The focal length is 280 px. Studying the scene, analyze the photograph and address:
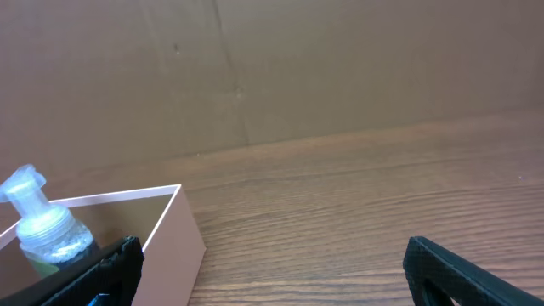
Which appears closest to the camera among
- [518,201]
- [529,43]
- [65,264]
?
[65,264]

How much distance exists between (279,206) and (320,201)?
0.064m

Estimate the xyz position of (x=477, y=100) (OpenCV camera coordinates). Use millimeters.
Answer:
(439, -108, 577)

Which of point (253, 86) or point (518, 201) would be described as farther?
point (253, 86)

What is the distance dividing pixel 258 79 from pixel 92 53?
34.7 cm

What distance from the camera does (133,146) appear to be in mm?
655

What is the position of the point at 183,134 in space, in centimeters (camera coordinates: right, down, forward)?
(-20.0, -4.0, 63.7)

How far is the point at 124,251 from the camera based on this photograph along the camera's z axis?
0.084 metres

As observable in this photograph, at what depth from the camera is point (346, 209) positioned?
1.278 ft

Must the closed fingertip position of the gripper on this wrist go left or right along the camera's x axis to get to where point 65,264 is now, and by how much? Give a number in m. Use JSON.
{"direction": "left", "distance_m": 0.191}

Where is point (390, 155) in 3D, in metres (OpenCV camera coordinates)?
(0.219, 0.006, 0.498)

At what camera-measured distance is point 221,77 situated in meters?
0.577

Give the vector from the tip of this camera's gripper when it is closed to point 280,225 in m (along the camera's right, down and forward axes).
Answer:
(0.015, 0.068, 0.289)

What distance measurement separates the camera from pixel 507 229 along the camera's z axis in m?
0.311

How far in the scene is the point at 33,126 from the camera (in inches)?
25.24

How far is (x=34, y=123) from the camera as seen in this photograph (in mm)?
639

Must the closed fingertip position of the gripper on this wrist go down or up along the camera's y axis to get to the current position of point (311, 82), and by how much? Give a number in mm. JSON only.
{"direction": "up", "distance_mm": 179}

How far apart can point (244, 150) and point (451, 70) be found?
1.515 feet

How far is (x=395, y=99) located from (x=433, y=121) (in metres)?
0.096

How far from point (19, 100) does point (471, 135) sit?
946mm

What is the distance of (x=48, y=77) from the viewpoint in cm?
58.9

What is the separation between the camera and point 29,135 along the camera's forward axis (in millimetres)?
653

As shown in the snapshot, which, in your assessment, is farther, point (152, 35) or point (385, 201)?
point (152, 35)

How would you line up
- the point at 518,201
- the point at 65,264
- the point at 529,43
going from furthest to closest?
the point at 529,43 → the point at 518,201 → the point at 65,264

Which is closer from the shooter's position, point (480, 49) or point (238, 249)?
point (238, 249)

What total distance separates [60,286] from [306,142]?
563mm

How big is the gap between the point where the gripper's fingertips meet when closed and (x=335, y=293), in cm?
22.4
